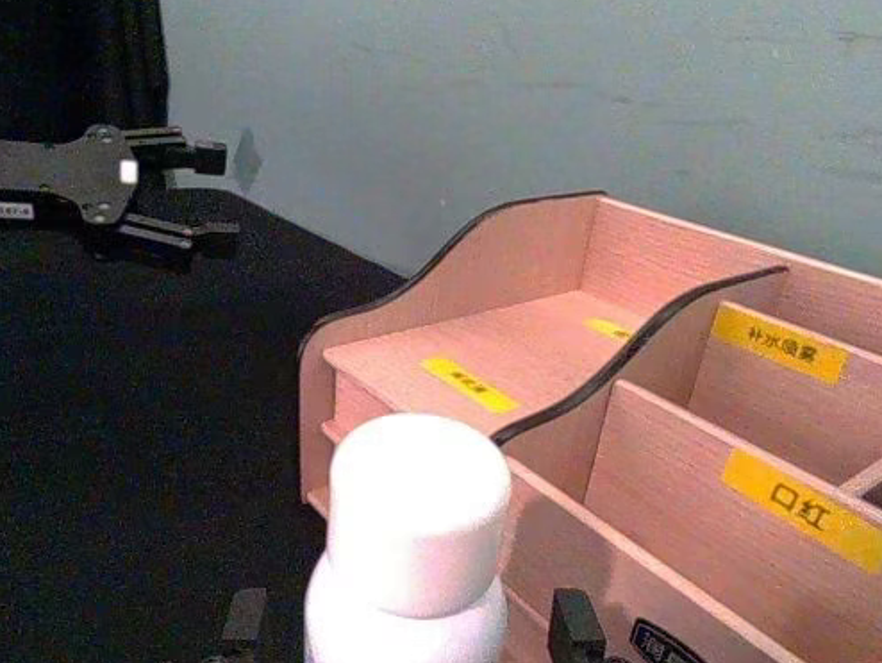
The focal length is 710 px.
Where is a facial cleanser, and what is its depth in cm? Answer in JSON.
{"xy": [404, 622], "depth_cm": 13.5}
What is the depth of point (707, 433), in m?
0.234
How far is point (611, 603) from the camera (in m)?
0.211
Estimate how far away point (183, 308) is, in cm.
56.1
